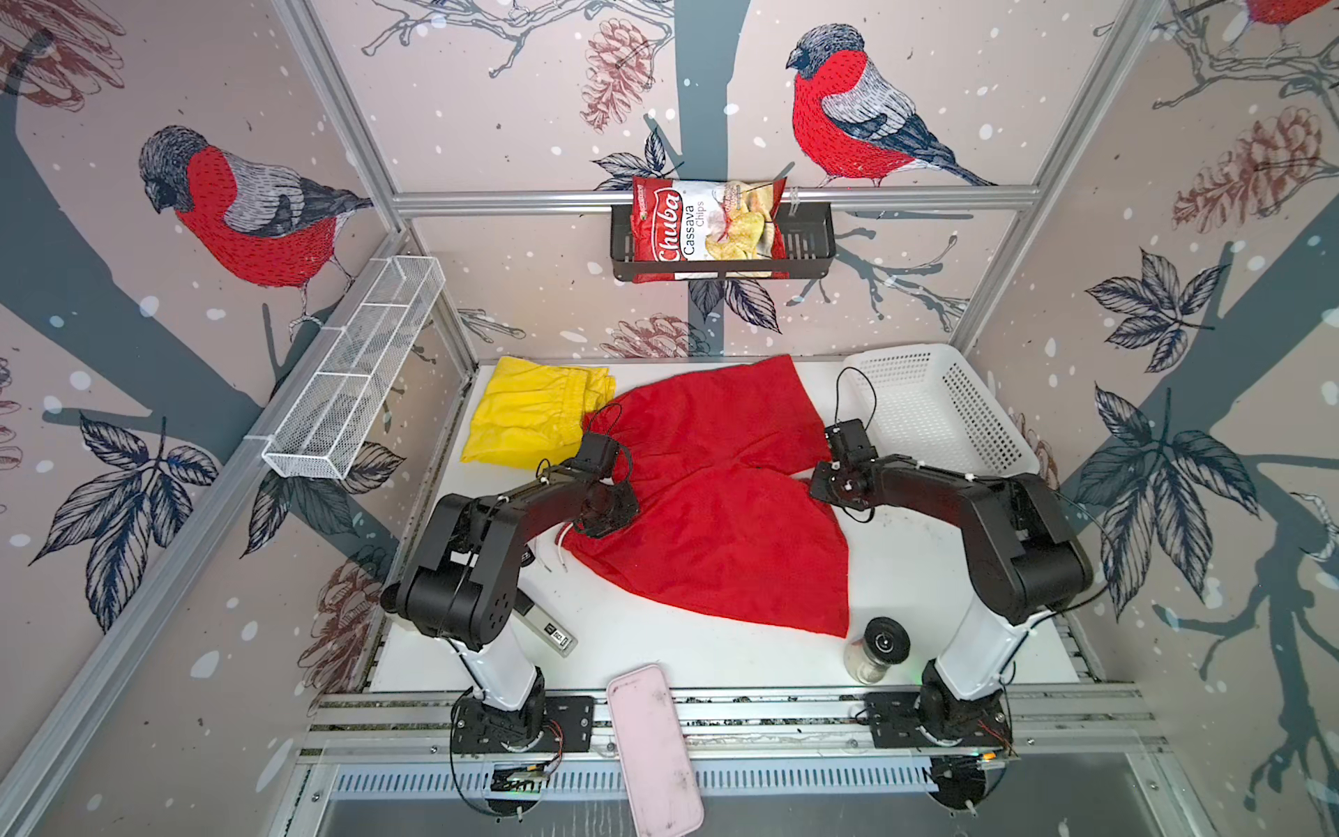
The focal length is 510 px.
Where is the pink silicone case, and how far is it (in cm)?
(653, 751), 70.3 cm
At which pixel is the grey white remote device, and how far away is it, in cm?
(539, 622), 80.5 cm
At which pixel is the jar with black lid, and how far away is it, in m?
(883, 643), 0.713 m
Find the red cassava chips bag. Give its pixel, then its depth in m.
(686, 228), 0.914 m
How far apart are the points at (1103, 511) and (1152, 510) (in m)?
0.091
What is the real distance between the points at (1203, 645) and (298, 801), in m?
1.233
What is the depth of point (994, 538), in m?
0.501
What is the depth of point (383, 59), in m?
0.796
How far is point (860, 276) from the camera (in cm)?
114.2
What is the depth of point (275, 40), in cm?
72.5
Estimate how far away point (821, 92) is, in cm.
86.2
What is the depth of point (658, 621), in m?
0.848
